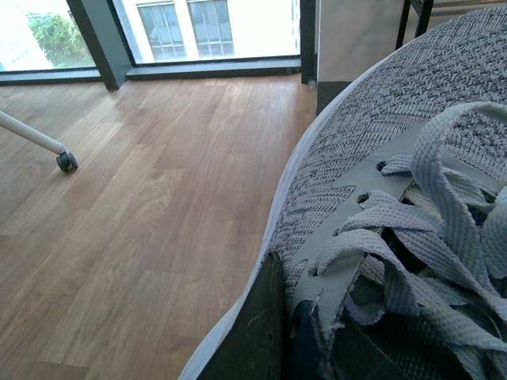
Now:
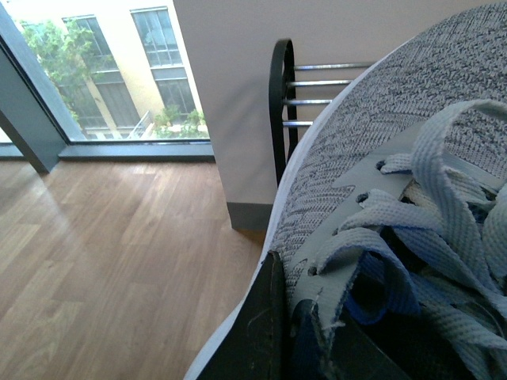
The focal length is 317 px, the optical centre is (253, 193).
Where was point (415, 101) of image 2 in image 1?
moved
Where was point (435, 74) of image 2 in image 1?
moved
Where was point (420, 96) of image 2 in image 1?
moved
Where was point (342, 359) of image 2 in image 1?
on the gripper
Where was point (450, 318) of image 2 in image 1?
on the gripper
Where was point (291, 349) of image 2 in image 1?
on the gripper
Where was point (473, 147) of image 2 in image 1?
moved
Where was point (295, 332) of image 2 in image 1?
on the gripper
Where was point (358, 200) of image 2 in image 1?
on the gripper
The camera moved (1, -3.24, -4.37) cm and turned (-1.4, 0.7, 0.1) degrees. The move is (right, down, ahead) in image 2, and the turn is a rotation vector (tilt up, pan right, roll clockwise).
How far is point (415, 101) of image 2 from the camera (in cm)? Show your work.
Same point in image 1: it moved, so can't triangulate
Depth: about 11.2 cm
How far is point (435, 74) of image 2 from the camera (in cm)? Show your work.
Same point in image 1: it moved, so can't triangulate
Depth: about 11.6 cm
